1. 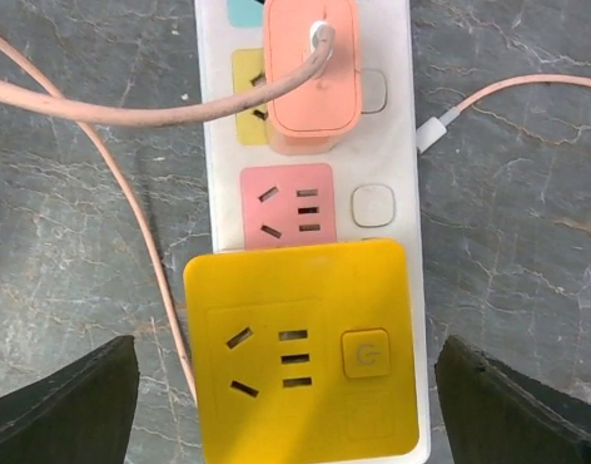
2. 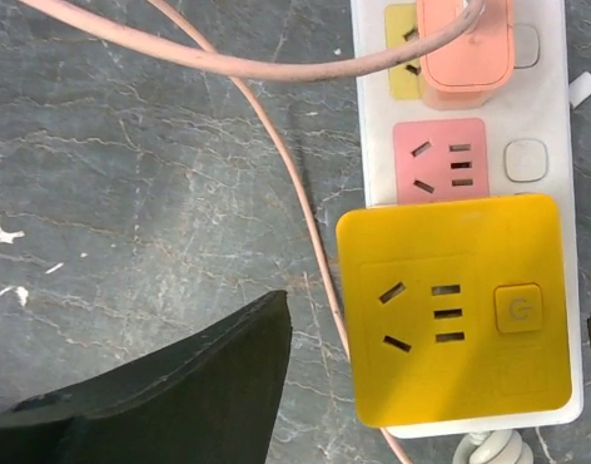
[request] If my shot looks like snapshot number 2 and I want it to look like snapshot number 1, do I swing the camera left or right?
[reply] right
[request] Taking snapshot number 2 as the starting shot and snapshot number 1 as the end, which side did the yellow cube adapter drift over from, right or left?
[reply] right
